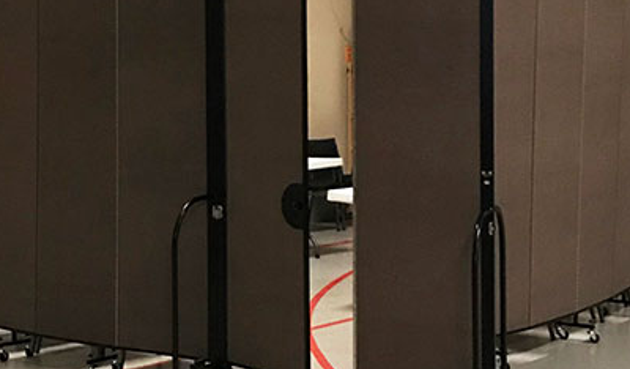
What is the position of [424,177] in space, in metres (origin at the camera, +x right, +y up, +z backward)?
(0.47, 0.03, -5.43)

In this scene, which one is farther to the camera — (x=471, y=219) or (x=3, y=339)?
(x=3, y=339)

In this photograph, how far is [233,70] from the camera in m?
6.00

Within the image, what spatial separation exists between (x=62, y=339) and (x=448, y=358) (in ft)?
7.44

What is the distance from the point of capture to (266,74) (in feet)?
19.2

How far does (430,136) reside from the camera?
5.41 metres

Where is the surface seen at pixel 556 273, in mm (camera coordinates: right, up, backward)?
(1304, -480, -6832)

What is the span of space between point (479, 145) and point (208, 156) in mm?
1441

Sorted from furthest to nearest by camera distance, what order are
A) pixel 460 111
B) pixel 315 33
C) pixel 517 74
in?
pixel 315 33 > pixel 517 74 > pixel 460 111

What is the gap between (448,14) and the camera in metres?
5.33

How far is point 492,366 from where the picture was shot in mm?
5482

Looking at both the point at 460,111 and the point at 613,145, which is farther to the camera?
the point at 613,145

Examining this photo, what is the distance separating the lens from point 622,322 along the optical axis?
7.85m

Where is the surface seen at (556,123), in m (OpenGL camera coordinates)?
(1.28, 0.32, -6.69)

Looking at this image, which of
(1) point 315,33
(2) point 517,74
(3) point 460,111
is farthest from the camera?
(1) point 315,33

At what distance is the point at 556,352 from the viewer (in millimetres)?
7015

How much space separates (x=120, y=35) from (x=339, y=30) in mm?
6385

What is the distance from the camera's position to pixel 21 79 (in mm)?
6870

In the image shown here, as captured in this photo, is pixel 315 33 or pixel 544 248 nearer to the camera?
pixel 544 248

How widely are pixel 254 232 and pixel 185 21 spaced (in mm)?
1091

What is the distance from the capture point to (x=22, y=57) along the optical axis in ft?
22.5

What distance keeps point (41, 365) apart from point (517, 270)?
8.39 ft

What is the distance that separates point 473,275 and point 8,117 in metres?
2.95
